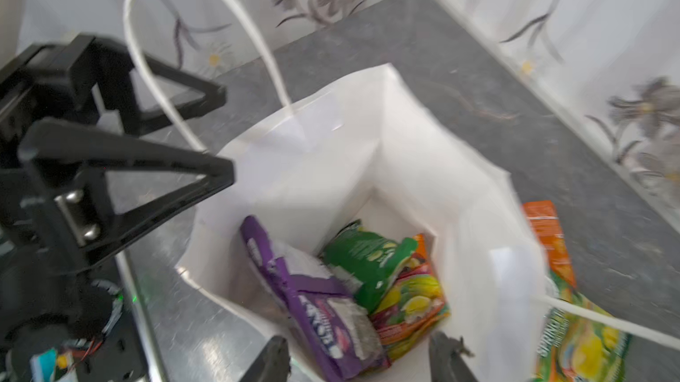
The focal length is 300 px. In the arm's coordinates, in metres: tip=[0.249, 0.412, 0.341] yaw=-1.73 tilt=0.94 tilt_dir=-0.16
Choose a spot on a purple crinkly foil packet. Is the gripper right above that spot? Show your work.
Purple crinkly foil packet: at (331, 320)
Spot straight below the gripper: (353, 349)
Offset right in the picture ≈ -0.015 m
Offset up in the picture ≈ 0.018 m
Picture right, in the arm's axes = (cos(yaw), sin(yaw)) = (cos(-1.73), sin(-1.73)) = (-0.159, -0.987)
Picture up, in the arm's axes = (-sin(yaw), cos(yaw)) = (0.987, -0.159)
Move = offset right × picture right + offset up × picture up = -0.015 × (-0.159, -0.987) + 0.018 × (0.987, -0.159) = (0.020, 0.012) m
New position = tip + move = (0.249, 0.412) + (0.020, 0.012) = (0.269, 0.424) m
Distance to move = √(0.020² + 0.012²) = 0.023 m
Lined up (within 0.02 m)? 0.023 ≥ 0.02, so no
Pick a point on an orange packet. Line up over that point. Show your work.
Orange packet: at (538, 210)
Spot straight below the gripper: (353, 349)
Offset right in the picture ≈ 0.269 m
Offset up in the picture ≈ 0.164 m
Picture right, in the arm's axes = (cos(yaw), sin(yaw)) = (cos(-1.73), sin(-1.73)) = (-0.159, -0.987)
Picture up, in the arm's axes = (-sin(yaw), cos(yaw)) = (0.987, -0.159)
Move = offset right × picture right + offset up × picture up = 0.269 × (-0.159, -0.987) + 0.164 × (0.987, -0.159) = (0.119, -0.292) m
New position = tip + move = (0.249, 0.412) + (0.119, -0.292) = (0.368, 0.120) m
Distance to move = √(0.119² + (-0.292)²) = 0.315 m
Lined up before moving (within 0.02 m)? 0.315 ≥ 0.02, so no
